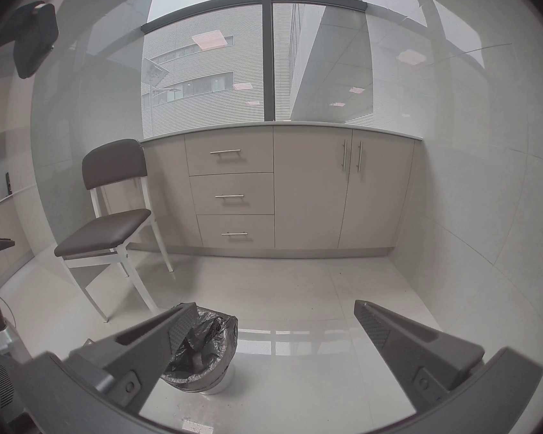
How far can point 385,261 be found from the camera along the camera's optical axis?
3.196 ft

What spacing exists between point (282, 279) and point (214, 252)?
0.490 m

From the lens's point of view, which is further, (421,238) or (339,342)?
(421,238)

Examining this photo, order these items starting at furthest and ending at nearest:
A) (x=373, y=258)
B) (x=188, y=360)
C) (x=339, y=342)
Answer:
(x=373, y=258) > (x=339, y=342) > (x=188, y=360)

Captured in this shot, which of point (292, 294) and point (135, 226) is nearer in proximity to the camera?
point (135, 226)

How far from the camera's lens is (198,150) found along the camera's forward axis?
2.483ft

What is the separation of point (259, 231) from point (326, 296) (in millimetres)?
496

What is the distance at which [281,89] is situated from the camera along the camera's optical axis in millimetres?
1025

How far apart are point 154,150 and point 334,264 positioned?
4.134ft

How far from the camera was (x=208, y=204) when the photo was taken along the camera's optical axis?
34.32 inches

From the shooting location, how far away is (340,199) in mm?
809

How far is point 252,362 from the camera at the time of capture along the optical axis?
0.482 metres

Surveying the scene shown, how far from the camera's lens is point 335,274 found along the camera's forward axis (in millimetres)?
905

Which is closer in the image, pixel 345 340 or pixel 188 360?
pixel 188 360

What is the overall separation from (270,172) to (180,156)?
1.582ft

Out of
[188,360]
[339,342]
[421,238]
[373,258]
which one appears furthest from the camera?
[373,258]

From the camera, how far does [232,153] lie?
2.482 ft

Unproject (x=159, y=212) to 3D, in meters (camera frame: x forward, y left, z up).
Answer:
(0.912, 0.695, 0.029)

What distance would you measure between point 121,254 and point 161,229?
0.553 metres

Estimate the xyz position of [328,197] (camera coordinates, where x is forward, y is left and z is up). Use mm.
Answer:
(808, -285, 101)

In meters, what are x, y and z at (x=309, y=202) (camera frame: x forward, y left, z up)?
(0.829, -0.193, 0.072)

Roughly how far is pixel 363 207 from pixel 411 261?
1.447 feet

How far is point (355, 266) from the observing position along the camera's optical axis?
3.144ft
